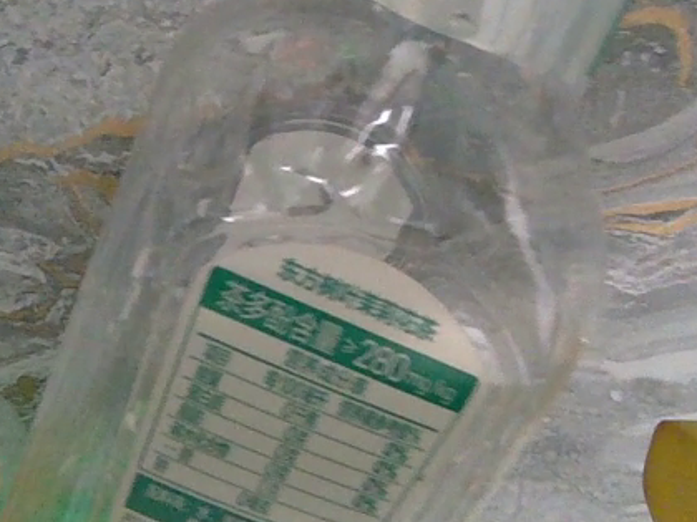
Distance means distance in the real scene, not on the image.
Next, the distance between point 316,254 and point 244,418. Round it.
2 cm
how far between point 42,352 and point 556,231
1. 11 cm
2. 7 cm
3. 26 cm
4. 17 cm
1. 11 cm
I'd like the distance from the camera to point 42,352.
1. 13 cm
2. 6 cm
1. 13 cm
What depth does the camera see point 168,507 at?
1. 7 cm
2. 11 cm
1. 7 cm
I need to know: is point 244,418 over 4 cm from the camera?
1. No
2. Yes
2. Yes
Does point 188,297 fall at a range of less than 10 cm from the camera?
1. Yes
2. No
1. Yes
From this vantage point, how far off is point 556,231?
1. 7 cm
2. 13 cm
2. 13 cm
How much distance separates the camera from point 57,106?
1. 7 cm
2. 11 cm
2. 11 cm
